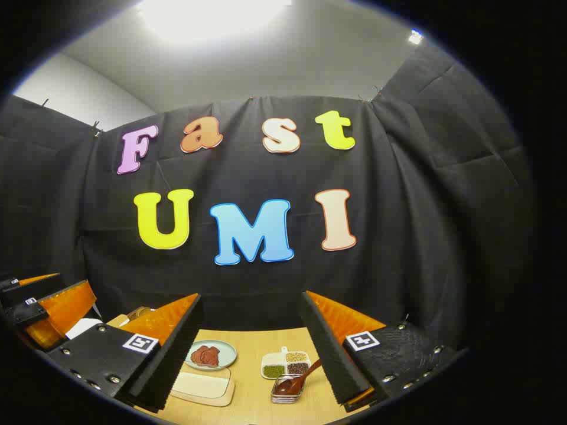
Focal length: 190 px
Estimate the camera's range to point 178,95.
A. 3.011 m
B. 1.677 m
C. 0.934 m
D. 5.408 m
B
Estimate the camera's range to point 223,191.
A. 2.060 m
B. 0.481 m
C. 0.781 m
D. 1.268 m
C
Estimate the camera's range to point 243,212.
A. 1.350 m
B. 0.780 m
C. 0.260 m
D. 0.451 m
B
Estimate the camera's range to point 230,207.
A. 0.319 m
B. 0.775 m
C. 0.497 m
B
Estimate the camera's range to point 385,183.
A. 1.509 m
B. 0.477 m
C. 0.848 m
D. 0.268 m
C
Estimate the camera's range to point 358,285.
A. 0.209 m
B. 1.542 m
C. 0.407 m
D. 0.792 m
D
